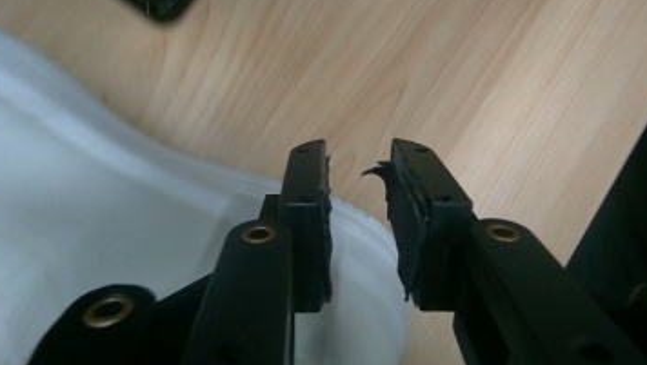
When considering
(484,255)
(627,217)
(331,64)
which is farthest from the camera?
(627,217)

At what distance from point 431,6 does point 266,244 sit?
0.659 feet

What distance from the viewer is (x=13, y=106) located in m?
0.21

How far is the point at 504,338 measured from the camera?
6.1 cm

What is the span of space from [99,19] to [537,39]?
0.25 m

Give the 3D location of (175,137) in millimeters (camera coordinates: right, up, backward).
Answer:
(-80, 25, -215)

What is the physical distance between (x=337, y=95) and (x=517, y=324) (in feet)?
0.58

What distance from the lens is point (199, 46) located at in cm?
22.2

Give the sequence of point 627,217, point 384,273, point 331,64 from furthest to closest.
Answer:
1. point 627,217
2. point 331,64
3. point 384,273

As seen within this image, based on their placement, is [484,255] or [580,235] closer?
[484,255]

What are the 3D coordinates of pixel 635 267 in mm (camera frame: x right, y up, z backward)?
(221, -61, -274)

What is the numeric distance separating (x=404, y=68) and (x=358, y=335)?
14.3 centimetres

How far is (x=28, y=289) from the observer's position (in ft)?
0.65

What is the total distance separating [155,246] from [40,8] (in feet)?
0.50

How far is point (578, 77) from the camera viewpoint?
21.8 cm

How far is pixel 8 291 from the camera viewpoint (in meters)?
0.20

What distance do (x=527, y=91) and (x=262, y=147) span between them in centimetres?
15.1

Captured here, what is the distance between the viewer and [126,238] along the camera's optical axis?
204 millimetres

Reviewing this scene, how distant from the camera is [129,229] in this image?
8.07 inches

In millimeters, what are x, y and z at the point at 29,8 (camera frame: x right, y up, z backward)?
(-167, 99, -225)

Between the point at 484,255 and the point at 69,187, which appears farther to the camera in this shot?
the point at 69,187

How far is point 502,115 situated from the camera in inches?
8.49

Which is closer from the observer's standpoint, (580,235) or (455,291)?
(455,291)
